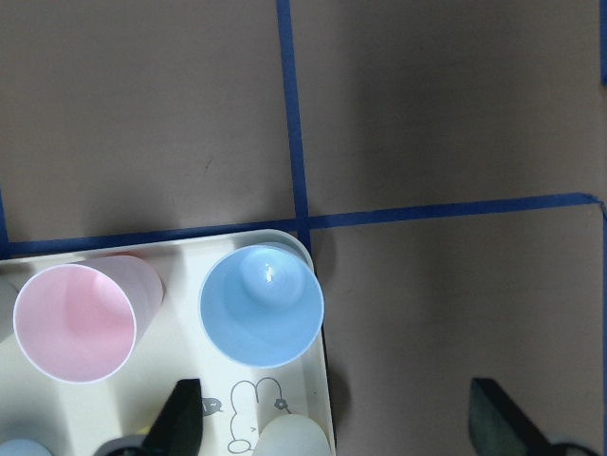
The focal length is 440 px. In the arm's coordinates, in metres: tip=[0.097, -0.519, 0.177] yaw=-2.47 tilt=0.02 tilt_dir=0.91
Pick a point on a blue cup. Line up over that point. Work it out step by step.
Blue cup: at (262, 303)
Going straight down, the gripper lands at: (326, 279)
Gap right in the image ≈ -0.048 m
Gap up in the image ≈ -0.017 m
Image right, in the arm's axes = (cos(yaw), sin(yaw)) = (cos(-2.47), sin(-2.47)) = (-0.783, -0.622)
Image up, in the arm's axes = (-sin(yaw), cos(yaw)) = (0.622, -0.783)
Move = gap right × image right + gap up × image up = -0.048 × (-0.783, -0.622) + (-0.017) × (0.622, -0.783) = (0.027, 0.043) m
Goal = tip + move = (0.097, -0.519) + (0.027, 0.043) = (0.124, -0.476) m
Distance to move = √(0.027² + 0.043²) = 0.051 m
Lined up already (within 0.02 m)? 0.051 ≥ 0.02, so no
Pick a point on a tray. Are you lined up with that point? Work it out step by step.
Tray: at (70, 418)
Going straight down, the gripper lands at: (326, 279)
Gap right in the image ≈ -0.204 m
Gap up in the image ≈ -0.112 m
Image right, in the arm's axes = (cos(yaw), sin(yaw)) = (cos(-2.47), sin(-2.47)) = (-0.783, -0.622)
Image up, in the arm's axes = (-sin(yaw), cos(yaw)) = (0.622, -0.783)
Move = gap right × image right + gap up × image up = -0.204 × (-0.783, -0.622) + (-0.112) × (0.622, -0.783) = (0.090, 0.215) m
Goal = tip + move = (0.097, -0.519) + (0.090, 0.215) = (0.187, -0.304) m
Distance to move = √(0.090² + 0.215²) = 0.233 m
Lined up (within 0.02 m)? 0.233 ≥ 0.02, so no
